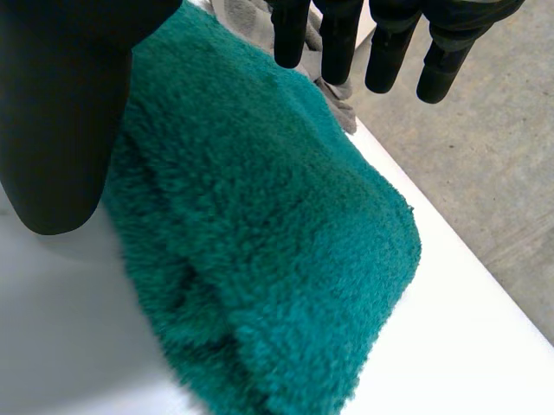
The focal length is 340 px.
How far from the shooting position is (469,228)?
62.4cm

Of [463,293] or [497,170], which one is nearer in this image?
[463,293]

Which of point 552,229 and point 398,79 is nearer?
point 552,229

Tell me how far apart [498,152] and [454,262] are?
298 millimetres

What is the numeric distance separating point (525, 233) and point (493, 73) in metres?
0.30

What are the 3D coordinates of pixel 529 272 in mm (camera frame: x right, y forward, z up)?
(419, 555, -112)

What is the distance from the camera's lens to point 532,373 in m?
0.32

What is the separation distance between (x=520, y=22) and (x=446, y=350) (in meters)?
0.68

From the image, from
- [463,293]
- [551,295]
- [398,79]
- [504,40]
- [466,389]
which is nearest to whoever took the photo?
[466,389]

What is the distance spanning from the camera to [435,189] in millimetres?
677

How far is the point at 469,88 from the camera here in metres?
0.66

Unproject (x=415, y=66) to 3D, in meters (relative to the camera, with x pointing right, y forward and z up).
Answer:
(0.311, 0.748, 0.306)

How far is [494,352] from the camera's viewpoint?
0.29 m

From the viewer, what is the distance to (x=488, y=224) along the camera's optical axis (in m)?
0.60

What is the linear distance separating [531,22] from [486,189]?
311 mm

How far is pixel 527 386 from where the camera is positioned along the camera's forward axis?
0.947 feet

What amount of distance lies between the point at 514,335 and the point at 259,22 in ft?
1.69

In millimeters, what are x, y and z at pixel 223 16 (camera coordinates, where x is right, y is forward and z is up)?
(-65, 436, 242)

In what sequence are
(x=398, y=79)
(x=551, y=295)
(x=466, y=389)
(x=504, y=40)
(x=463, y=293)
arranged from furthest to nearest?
(x=398, y=79) > (x=504, y=40) > (x=551, y=295) > (x=463, y=293) > (x=466, y=389)

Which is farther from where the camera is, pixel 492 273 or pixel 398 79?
pixel 398 79

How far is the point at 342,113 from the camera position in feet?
1.73

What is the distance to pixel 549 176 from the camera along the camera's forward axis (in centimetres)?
55.8

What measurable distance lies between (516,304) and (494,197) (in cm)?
18.5
